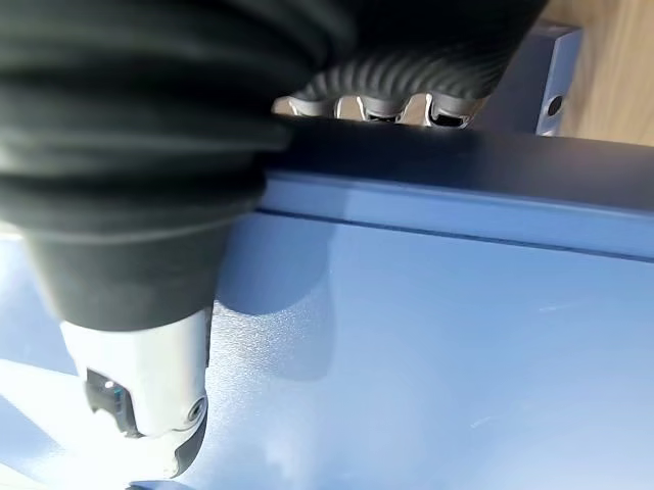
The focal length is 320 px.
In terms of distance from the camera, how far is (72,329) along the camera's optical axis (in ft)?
0.28

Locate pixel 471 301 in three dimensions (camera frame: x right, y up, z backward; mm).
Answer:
(47, -12, -94)

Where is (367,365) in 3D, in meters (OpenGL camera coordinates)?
(0.019, -0.036, -0.110)

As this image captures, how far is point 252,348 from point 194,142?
2.92 inches

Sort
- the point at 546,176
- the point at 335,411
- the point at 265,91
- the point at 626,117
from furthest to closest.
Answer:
1. the point at 626,117
2. the point at 335,411
3. the point at 546,176
4. the point at 265,91

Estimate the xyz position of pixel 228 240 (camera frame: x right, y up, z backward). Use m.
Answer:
(-0.022, 0.006, -0.087)

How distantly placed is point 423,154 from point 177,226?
0.07 m

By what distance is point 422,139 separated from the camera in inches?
3.80

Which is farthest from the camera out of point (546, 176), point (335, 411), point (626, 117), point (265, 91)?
point (626, 117)

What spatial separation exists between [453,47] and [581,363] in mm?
98

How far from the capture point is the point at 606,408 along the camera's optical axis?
0.334ft

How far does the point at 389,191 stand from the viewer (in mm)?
78

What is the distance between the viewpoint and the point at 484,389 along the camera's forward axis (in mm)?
109

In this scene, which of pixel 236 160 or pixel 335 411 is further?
pixel 335 411

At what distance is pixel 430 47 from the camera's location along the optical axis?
0.240ft

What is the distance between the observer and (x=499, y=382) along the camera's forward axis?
10.6cm

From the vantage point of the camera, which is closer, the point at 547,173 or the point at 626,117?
the point at 547,173

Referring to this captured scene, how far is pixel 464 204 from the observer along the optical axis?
0.08 metres

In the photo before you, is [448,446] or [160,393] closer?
[160,393]

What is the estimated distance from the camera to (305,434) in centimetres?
12.6

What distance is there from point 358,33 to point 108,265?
0.07 metres

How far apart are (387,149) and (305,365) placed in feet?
0.24
